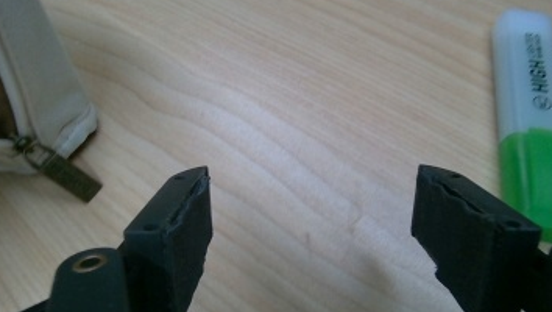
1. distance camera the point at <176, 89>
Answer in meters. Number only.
0.172
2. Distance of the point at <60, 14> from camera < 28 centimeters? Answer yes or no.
yes
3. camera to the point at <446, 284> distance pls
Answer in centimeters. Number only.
7.9
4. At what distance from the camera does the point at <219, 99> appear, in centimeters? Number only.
16.7
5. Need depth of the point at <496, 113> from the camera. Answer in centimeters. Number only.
15.5
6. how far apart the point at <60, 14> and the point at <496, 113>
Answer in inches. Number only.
9.7
